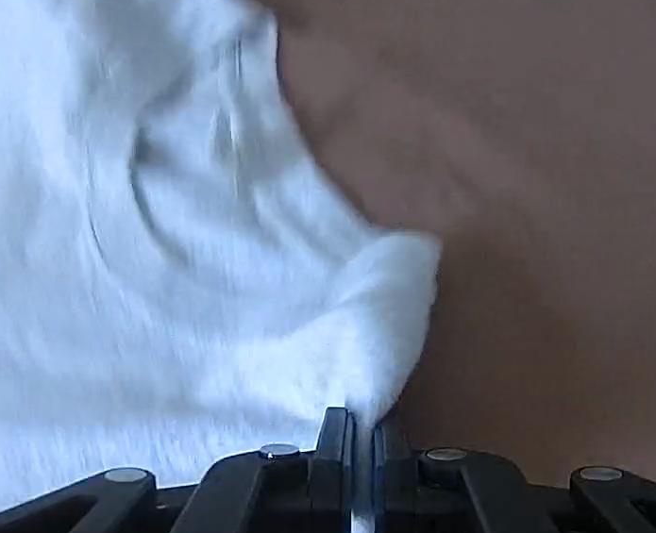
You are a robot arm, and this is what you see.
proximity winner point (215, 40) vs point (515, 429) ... point (515, 429)
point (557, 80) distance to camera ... 32.7 cm
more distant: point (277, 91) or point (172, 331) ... point (277, 91)
